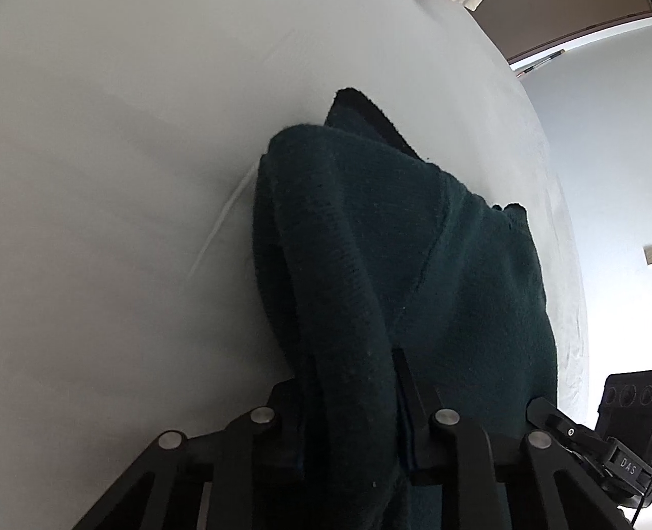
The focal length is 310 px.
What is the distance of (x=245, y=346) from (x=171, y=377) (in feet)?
0.102

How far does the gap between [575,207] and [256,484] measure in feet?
6.710

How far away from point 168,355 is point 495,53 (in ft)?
3.788

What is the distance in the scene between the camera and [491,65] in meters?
0.615

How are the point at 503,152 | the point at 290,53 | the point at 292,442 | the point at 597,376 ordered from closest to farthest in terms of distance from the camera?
1. the point at 292,442
2. the point at 290,53
3. the point at 503,152
4. the point at 597,376

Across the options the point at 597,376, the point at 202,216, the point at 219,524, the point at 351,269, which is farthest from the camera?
the point at 597,376

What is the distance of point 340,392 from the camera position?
0.084 m

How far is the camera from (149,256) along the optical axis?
0.098 m

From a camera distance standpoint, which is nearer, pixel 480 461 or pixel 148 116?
pixel 480 461

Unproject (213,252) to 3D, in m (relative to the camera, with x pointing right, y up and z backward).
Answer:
(-0.043, 0.005, -0.114)

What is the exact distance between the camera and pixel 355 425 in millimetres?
81

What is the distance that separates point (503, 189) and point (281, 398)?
1.312ft

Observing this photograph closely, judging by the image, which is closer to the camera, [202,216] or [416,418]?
[416,418]

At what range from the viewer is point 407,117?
0.236 meters

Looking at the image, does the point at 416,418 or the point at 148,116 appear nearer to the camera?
the point at 416,418

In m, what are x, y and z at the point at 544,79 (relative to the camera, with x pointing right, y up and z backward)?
(1.760, 1.582, -1.800)

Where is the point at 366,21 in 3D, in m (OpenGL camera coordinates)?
(0.034, 0.246, -0.246)

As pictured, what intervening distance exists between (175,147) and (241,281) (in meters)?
0.061

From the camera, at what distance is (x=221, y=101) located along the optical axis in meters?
0.129

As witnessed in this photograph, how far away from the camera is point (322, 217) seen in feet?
0.313

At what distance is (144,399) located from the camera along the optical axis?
3.32 inches

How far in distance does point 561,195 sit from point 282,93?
0.971 meters

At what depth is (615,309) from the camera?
1.074 m
